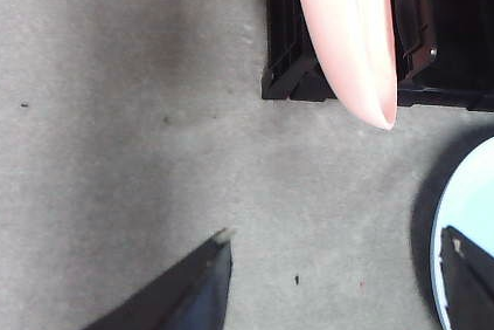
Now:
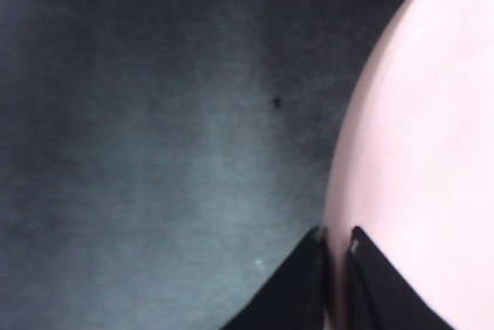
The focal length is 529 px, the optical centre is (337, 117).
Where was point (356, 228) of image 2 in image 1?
on the gripper
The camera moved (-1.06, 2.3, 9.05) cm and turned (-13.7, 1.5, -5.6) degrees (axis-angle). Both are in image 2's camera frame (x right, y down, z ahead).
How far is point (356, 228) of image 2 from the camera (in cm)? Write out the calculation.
Match in image 1: it moves with the camera, so can't triangulate
Estimated depth ≈ 11.9 cm
